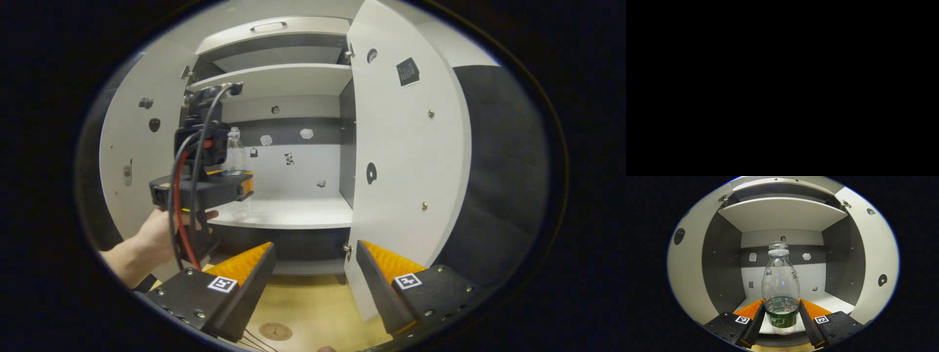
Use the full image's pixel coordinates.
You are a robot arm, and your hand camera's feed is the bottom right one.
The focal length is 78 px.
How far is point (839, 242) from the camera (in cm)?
28.7
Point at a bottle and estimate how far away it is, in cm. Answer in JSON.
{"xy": [781, 291], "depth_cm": 10.1}
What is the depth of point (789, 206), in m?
0.20
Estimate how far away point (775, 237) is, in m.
0.40
